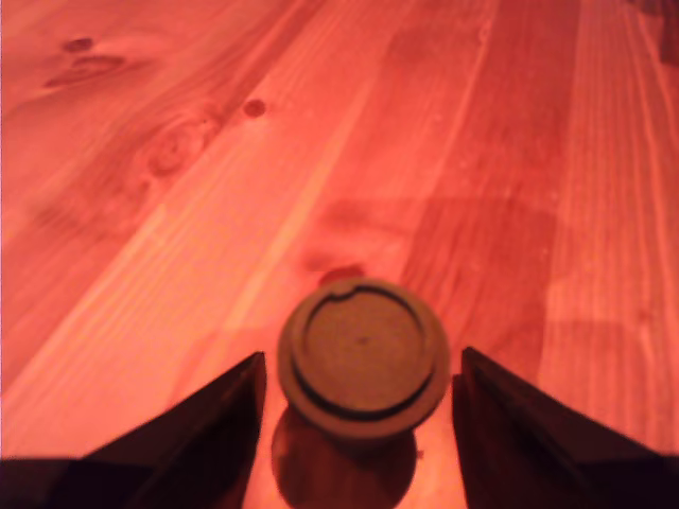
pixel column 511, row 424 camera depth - 9.3 centimetres
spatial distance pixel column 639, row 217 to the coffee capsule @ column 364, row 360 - 13.6 centimetres
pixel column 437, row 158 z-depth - 19.4 centimetres
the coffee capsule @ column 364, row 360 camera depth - 9.4 centimetres
